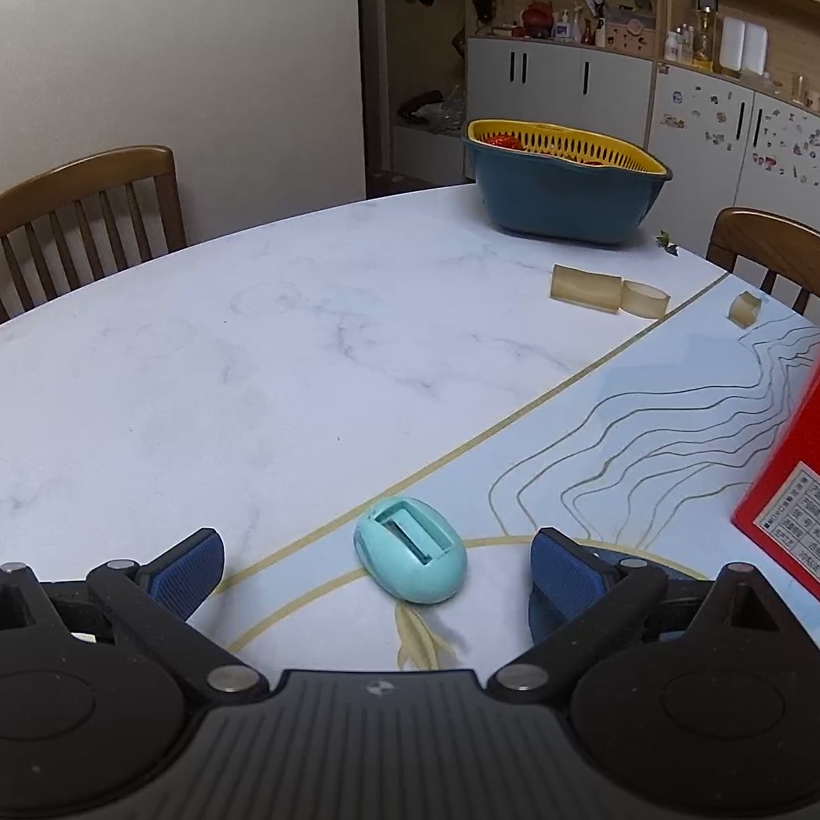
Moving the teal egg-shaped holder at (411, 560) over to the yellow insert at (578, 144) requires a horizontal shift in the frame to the right.
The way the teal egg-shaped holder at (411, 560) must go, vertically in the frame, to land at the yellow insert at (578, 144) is up.
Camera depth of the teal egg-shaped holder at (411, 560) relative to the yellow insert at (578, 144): closer.
